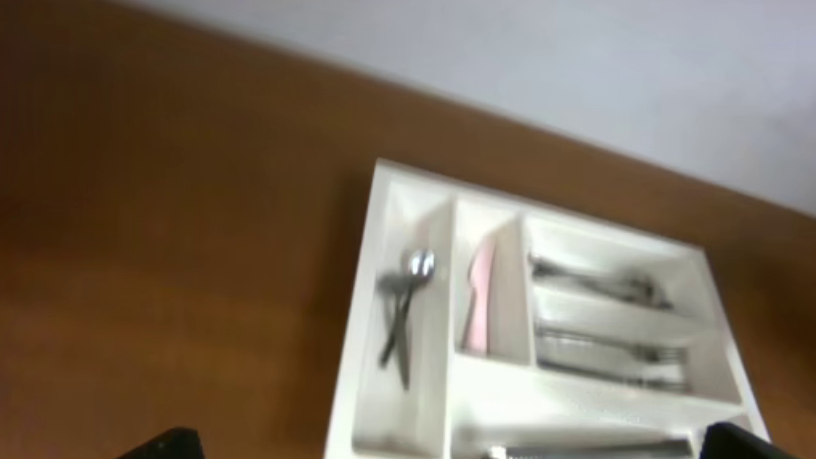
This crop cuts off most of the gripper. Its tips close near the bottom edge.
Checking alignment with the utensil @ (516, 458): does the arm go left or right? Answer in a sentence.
Compared with the jaws, the utensil @ (516, 458) is off to the right.

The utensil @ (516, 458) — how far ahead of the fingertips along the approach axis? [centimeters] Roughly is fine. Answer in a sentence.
To be level with the utensil @ (516, 458), the gripper must still advance 27 centimeters.

